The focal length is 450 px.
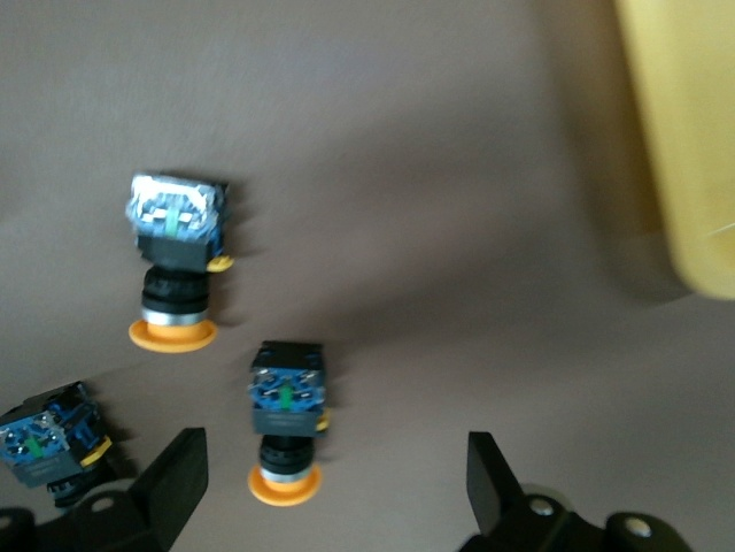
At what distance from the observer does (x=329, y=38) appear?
0.627 ft

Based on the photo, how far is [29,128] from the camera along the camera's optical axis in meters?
0.195

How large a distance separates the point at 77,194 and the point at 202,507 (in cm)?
18.9

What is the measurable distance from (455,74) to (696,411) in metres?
0.238

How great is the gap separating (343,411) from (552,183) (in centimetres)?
16.2

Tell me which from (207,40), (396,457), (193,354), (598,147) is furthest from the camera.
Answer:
(396,457)

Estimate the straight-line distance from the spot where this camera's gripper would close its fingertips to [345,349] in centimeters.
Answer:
7.7

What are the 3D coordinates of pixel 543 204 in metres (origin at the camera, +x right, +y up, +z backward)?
(0.085, 0.036, -0.218)

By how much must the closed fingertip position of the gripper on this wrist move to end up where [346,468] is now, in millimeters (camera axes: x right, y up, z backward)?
(-3, -53, -97)

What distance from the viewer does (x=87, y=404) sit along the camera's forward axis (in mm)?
232

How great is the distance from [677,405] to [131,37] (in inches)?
13.38

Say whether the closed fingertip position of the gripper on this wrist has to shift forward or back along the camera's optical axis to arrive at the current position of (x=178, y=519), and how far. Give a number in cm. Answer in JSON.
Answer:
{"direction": "back", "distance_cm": 3.6}

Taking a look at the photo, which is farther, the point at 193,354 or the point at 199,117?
the point at 193,354

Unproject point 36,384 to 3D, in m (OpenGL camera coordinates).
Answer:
(-0.176, -0.056, -0.232)

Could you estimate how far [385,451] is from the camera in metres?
0.259

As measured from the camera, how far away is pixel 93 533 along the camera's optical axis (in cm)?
9.6

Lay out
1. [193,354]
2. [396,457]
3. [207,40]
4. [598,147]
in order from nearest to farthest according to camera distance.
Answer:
[207,40]
[598,147]
[193,354]
[396,457]

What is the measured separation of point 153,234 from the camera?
0.604 feet

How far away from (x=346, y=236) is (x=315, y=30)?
9.1 cm

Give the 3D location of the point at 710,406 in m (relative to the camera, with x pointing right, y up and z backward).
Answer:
(0.200, -0.076, -0.260)

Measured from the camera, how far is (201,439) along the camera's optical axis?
146 mm

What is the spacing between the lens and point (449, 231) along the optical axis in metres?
0.220

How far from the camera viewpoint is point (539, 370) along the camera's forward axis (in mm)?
247

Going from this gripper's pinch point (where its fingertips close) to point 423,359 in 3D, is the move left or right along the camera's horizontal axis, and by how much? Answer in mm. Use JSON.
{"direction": "right", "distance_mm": 39}

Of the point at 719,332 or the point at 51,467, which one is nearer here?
the point at 51,467

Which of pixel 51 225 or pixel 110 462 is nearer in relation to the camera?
pixel 51 225

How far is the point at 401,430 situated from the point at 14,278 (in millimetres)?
214
